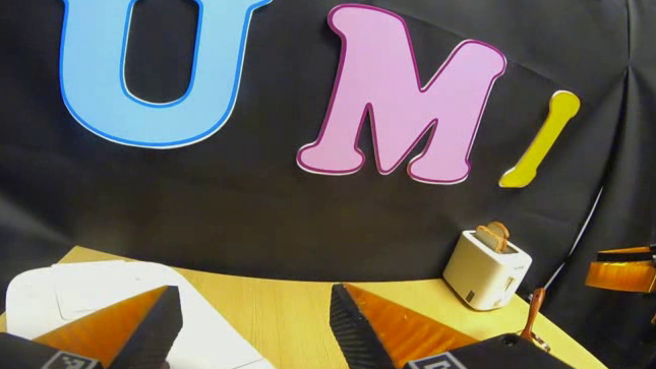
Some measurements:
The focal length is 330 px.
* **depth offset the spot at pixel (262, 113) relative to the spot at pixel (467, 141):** -11.1 centimetres
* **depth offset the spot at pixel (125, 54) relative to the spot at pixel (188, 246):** -23.5 centimetres
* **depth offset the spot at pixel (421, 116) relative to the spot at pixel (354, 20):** 11.2 centimetres
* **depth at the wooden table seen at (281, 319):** 61.1 centimetres
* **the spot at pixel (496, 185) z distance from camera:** 67.9 centimetres
